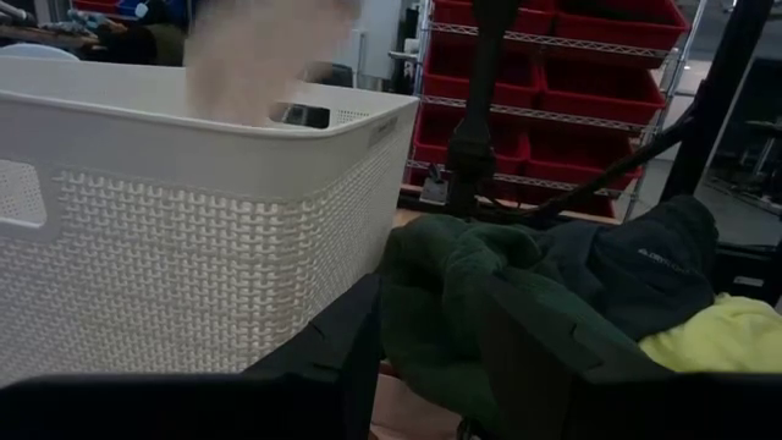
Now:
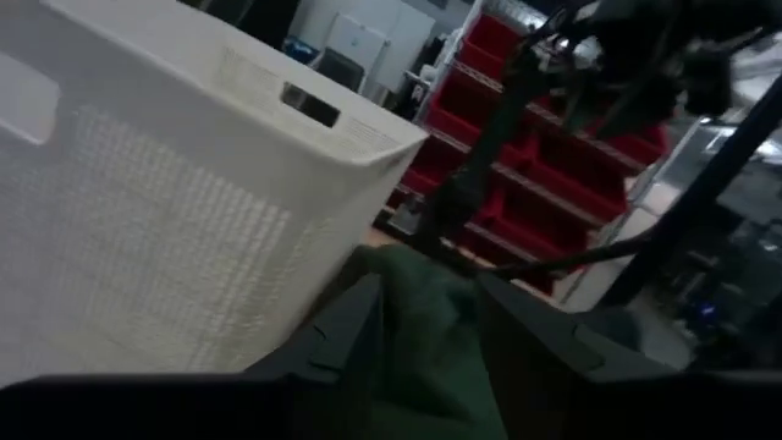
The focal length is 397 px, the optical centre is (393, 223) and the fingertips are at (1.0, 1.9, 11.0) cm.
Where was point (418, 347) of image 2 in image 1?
[464, 300]
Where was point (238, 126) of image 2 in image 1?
[197, 137]
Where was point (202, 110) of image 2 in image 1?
[159, 135]
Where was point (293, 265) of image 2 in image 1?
[307, 255]
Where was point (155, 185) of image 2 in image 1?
[148, 226]
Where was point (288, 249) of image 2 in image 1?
[293, 242]
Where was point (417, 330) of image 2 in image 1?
[460, 284]
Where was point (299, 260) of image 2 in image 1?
[311, 250]
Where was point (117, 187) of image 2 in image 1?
[118, 241]
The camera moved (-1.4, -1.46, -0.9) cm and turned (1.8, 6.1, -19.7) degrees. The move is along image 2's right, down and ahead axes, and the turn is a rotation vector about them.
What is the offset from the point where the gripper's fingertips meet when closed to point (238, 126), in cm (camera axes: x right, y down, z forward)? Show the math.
Match in image 1: (197, 137)
Lens distortion: small
Corrected for the turn = (197, 137) rotated by (-1.8, -6.1, 19.7) degrees = (186, 74)
Shift in x = 186 − 238 = -52 px
Pixels from centre = 186 − 393 = -207 px
Depth = (focal length × move right − pixels from centre × move ahead) ÷ shift = (397 × (-1.4) − (-207) × (-0.9)) ÷ (-52) = (-555.8 − 186.3) ÷ (-52) = -742.1 ÷ (-52) = 14.3 cm
Right of the camera = (x − centre x) × depth ÷ focal length = (238 − 393) × 14.3 ÷ 397 = -5.6 cm
Down from the camera = (y − centre y) × depth ÷ focal length = (126 − 223) × 14.3 ÷ 397 = -3.5 cm
From the fingertips = (right, down, depth) − fingertips = (-5.6, -3.5, 14.3) − (1.0, 1.9, 11.0) = (-6.6, -5.4, 3.3) cm
Between the fingers? no
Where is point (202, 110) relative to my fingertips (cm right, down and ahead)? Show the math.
Match in image 1: (159, 135)
Lens distortion: small
Corrected for the turn = (159, 135) rotated by (-1.8, -6.1, 19.7) degrees = (147, 57)
Shift in x = 147 − 202 = -55 px
Pixels from centre = 147 − 393 = -246 px
Depth = (focal length × move right − pixels from centre × move ahead) ÷ shift = (397 × (-1.4) − (-246) × (-0.9)) ÷ (-55) = (-555.8 − 221.4) ÷ (-55) = -777.2 ÷ (-55) = 14.1 cm
Right of the camera = (x − centre x) × depth ÷ focal length = (202 − 393) × 14.1 ÷ 397 = -6.8 cm
Down from the camera = (y − centre y) × depth ÷ focal length = (110 − 223) × 14.1 ÷ 397 = -4.0 cm
From the fingertips = (right, down, depth) − fingertips = (-6.8, -4.0, 14.1) − (1.0, 1.9, 11.0) = (-7.8, -5.9, 3.1) cm
Between the fingers? no
